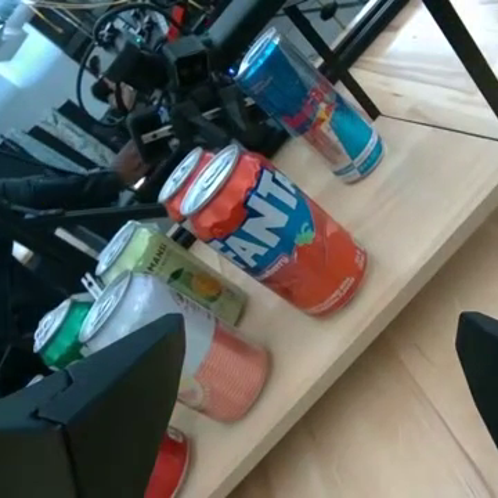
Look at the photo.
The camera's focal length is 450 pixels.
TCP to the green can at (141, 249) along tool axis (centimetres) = 24
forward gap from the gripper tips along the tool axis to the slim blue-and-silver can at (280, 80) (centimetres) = 27
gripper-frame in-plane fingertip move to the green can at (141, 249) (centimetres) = 13 to the left, 7 down
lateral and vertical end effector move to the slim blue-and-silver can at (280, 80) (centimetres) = 1 to the left, 6 up
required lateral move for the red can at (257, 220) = left
